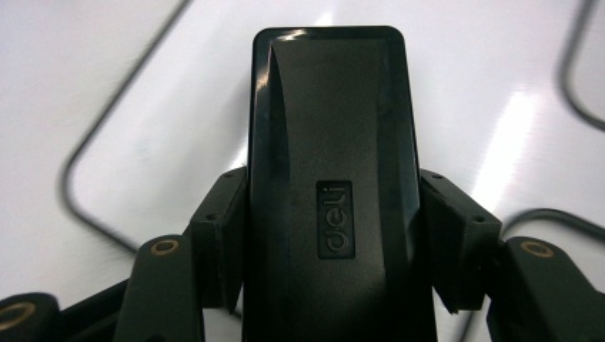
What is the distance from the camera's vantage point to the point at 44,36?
0.496 ft

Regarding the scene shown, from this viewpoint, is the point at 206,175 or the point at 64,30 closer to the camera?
the point at 206,175

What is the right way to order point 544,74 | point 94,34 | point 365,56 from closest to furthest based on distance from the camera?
point 365,56 < point 544,74 < point 94,34

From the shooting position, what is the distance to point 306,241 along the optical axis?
0.072 meters

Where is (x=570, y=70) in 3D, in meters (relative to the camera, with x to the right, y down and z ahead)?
(0.107, -0.040, 0.123)

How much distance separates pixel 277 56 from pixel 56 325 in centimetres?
7.6

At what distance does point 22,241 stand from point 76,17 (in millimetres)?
108

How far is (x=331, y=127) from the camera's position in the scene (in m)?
0.081

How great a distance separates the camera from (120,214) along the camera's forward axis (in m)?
0.123

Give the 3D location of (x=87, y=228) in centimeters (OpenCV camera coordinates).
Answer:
(-8.7, 2.3, 12.4)

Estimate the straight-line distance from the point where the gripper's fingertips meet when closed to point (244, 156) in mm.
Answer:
37

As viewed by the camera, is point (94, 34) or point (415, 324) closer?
point (415, 324)

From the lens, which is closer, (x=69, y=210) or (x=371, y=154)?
(x=371, y=154)

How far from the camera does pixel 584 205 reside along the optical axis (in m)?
0.110

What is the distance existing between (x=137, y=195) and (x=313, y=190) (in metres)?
0.084

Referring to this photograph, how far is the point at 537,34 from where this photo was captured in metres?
0.127

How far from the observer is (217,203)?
73mm

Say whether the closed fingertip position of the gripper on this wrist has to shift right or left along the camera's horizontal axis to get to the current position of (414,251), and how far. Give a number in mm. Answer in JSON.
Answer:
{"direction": "right", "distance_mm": 17}

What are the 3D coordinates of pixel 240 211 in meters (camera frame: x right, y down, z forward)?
(-0.015, 0.010, 0.075)

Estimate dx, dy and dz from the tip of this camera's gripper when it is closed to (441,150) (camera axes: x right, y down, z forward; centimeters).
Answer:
(4.4, -1.5, 0.5)

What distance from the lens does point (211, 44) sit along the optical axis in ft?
0.454

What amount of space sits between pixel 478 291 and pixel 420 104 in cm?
7.9

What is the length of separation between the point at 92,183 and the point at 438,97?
146mm

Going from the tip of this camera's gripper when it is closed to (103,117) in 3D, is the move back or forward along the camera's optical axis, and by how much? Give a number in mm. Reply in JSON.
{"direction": "forward", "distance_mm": 22}

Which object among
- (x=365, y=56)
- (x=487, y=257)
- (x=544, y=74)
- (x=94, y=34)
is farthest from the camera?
(x=94, y=34)

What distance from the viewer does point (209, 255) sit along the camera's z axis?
67 millimetres
